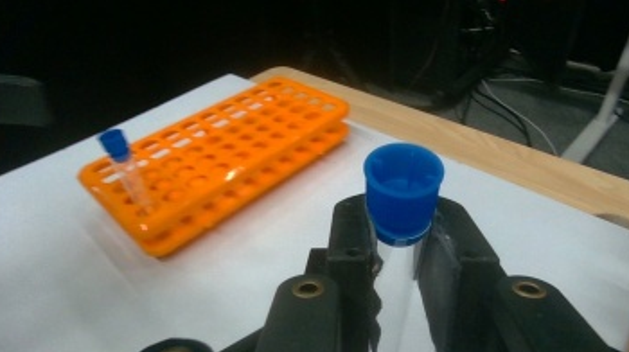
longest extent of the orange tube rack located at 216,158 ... 24.0 cm.
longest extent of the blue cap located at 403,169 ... 1.9 cm.
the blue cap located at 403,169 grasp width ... 1.2 cm.
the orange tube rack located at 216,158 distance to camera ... 35.3 cm.
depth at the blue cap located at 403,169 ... 7.2 cm.
